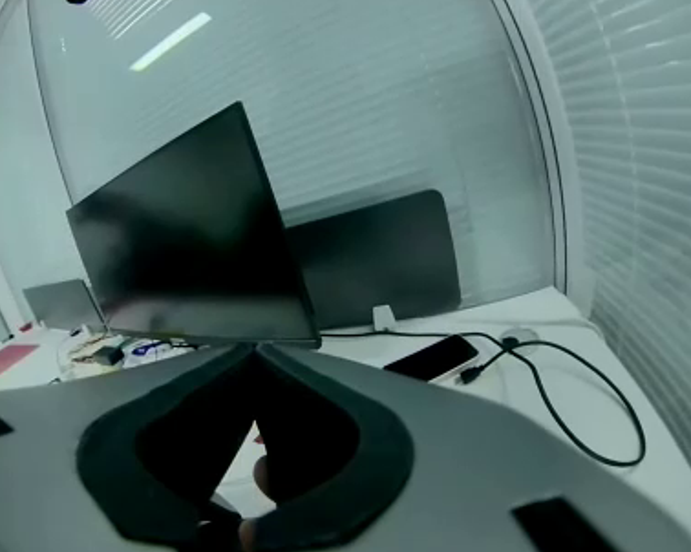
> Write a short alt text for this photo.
Gripper's view of an office desk
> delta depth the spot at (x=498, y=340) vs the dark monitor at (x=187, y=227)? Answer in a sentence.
Relative to the camera, the spot at (x=498, y=340) is deeper than the dark monitor at (x=187, y=227) by 97mm.
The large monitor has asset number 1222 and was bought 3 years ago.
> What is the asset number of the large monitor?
The large monitor's asset number is 1222.
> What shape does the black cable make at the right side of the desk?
A loop
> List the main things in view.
Monitor, dark panel, black cable, phone-like device, desk, blinds, gripper
